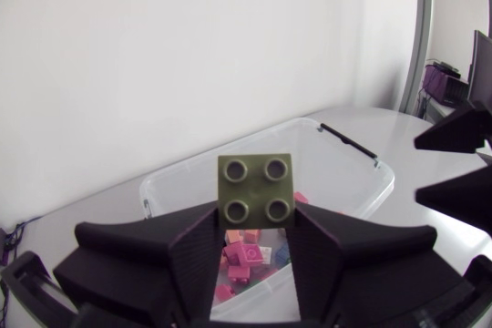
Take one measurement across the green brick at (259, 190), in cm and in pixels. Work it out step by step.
Actual span: about 2.8 cm
Edge pixels: (217, 192), (292, 190)
Span in pixels = sqrt((292 - 217)^2 + (192 - 190)^2) = 75 px
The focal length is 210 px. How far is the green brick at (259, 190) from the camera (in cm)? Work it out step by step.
Depth = focal length * actual span / span in pixels = 210 * 2.8 / 75 = 7.8 cm
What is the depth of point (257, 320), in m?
0.229
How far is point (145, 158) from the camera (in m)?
0.493
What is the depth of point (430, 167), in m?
0.466
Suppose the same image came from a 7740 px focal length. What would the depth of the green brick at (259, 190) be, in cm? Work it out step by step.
Depth = focal length * actual span / span in pixels = 7740 * 2.8 / 75 = 289.0 cm
